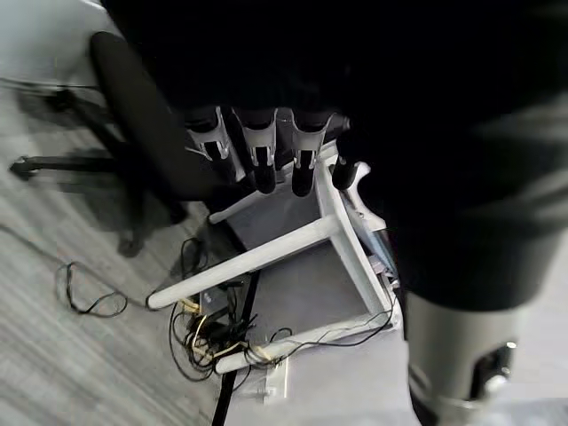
**the depth at point (20, 177)?
1: 66.9 centimeters
2: 115.1 centimeters**
1: 66.9 centimeters

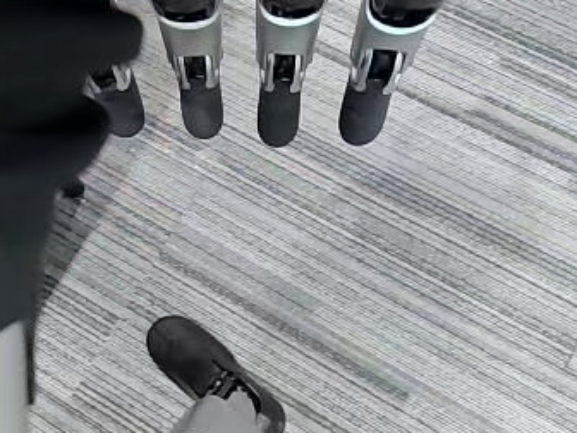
**the depth at point (383, 177)?
1: 106.7 centimeters
2: 65.5 centimeters**
2: 65.5 centimeters

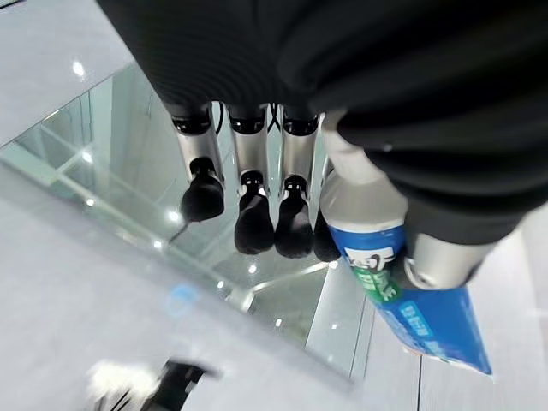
**the depth at point (89, 388)?
1: 88.3 centimeters
2: 36.1 centimeters
3: 56.5 centimeters
4: 138.1 centimeters**
2: 36.1 centimeters

